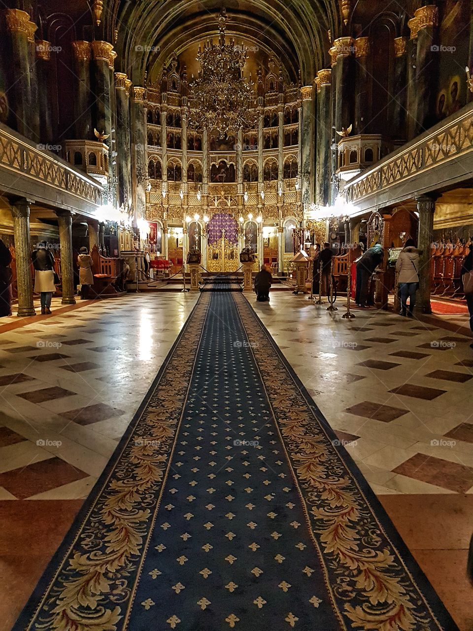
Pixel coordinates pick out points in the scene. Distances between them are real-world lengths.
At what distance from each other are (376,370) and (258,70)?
29.6m

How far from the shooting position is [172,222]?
29.6m

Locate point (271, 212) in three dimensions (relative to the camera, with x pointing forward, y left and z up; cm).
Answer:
(2923, -237, 703)

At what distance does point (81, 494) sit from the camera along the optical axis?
2.31m

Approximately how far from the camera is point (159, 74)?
1124 inches

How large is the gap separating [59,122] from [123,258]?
239 inches

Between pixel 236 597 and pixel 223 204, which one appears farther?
pixel 223 204

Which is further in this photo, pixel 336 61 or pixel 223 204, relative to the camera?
pixel 223 204

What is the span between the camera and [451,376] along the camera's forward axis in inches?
181

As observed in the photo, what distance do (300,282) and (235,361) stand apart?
35.3 feet

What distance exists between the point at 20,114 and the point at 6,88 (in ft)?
3.15

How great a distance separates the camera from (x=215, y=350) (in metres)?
5.97

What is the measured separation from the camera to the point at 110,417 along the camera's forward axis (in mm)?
3451

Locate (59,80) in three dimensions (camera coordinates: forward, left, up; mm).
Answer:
(17406, 7186, 9544)

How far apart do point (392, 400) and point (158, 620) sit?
2901 mm

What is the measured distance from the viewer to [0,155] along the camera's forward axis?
8.39 metres

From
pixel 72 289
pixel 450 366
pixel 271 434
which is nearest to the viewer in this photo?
pixel 271 434

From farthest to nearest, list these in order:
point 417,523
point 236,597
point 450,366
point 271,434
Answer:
point 450,366, point 271,434, point 417,523, point 236,597

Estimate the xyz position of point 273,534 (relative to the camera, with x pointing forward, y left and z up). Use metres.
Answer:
(1.95, -0.17, -0.99)

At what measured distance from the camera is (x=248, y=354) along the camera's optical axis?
566cm

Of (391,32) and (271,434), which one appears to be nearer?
(271,434)

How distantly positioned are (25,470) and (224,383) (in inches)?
84.2

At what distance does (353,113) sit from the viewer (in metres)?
17.4
